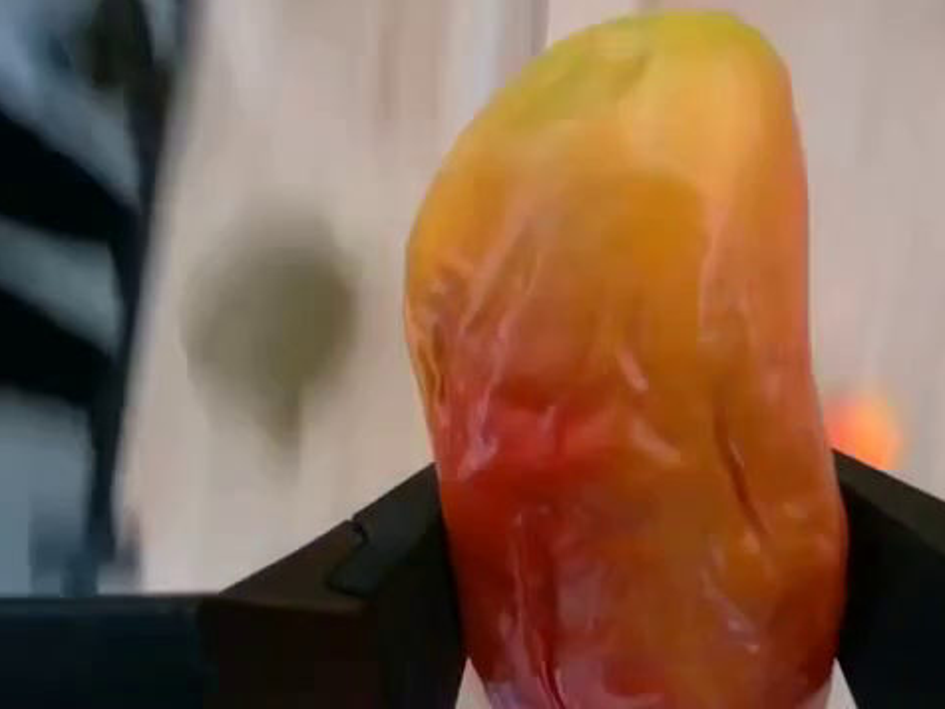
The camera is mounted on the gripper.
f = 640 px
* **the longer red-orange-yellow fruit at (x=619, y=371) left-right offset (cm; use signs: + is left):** 0.5
